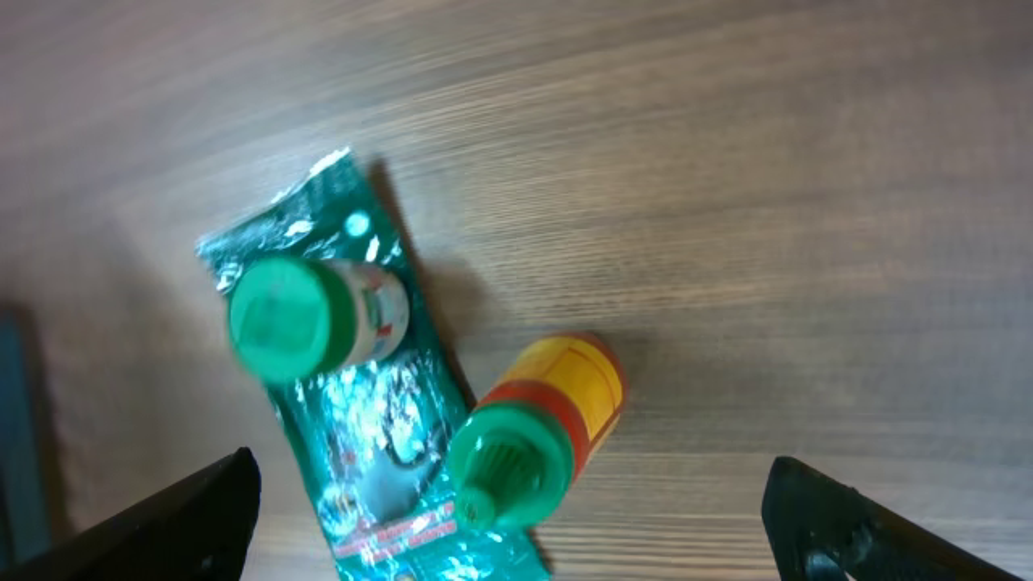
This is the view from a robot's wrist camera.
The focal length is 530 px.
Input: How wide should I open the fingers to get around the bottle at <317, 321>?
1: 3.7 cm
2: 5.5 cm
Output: 2
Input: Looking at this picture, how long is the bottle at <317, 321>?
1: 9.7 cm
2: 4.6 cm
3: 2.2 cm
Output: 1
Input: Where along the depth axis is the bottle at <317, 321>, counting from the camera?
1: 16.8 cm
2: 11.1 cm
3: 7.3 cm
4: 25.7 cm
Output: 4
